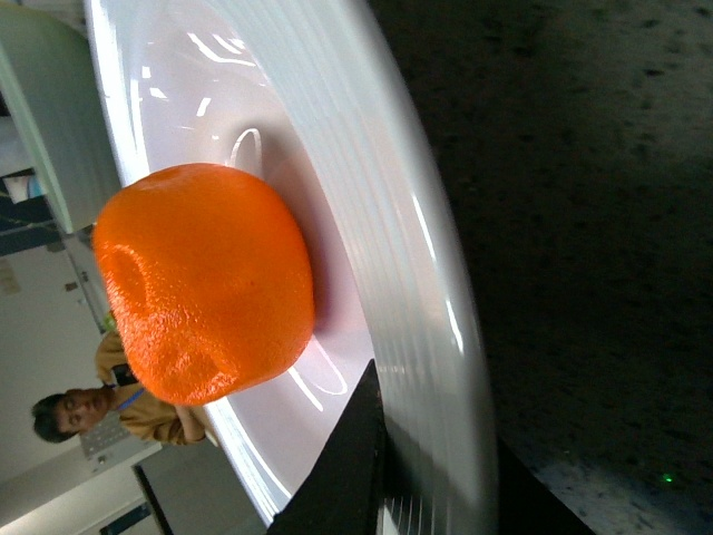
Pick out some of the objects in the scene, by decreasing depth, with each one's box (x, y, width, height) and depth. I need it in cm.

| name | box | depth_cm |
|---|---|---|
| orange fruit | [92, 164, 222, 241] | 11.3 |
| white bowl | [86, 0, 411, 534] | 6.7 |

